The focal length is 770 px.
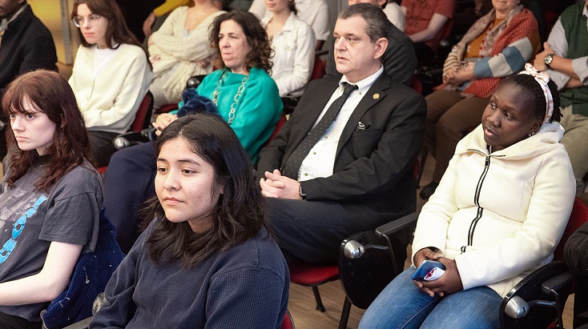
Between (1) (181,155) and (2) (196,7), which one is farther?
(2) (196,7)

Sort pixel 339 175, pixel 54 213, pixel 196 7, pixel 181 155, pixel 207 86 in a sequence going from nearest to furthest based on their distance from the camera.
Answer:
pixel 181 155
pixel 54 213
pixel 339 175
pixel 207 86
pixel 196 7

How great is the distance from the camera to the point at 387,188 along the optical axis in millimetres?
2781

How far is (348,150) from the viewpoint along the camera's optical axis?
2881 mm

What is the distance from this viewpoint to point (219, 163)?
178 centimetres

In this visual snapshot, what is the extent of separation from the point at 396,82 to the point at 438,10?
9.23 ft

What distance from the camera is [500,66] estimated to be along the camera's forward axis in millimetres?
4030

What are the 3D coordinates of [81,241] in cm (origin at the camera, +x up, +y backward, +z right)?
(-21, -211, -58)

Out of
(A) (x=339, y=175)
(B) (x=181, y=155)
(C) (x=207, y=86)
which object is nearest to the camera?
(B) (x=181, y=155)

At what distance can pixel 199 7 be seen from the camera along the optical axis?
4825 mm

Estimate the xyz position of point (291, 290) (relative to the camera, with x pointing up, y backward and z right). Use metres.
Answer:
(-0.55, -3.38, -0.01)

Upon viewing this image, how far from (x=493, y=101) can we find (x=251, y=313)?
1148mm

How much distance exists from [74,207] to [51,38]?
2.57m

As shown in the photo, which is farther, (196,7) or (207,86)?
(196,7)

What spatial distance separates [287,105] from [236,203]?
2.51 m

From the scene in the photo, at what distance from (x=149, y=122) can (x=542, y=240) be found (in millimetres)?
2275

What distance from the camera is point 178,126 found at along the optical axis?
181cm

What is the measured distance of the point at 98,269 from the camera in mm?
2159

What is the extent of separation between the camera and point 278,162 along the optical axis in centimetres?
308

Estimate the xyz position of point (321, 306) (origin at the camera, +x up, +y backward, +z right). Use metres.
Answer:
(-0.59, -3.19, 0.11)

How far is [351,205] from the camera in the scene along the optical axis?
280 cm

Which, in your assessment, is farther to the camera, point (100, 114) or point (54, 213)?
point (100, 114)

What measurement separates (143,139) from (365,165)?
48.8 inches
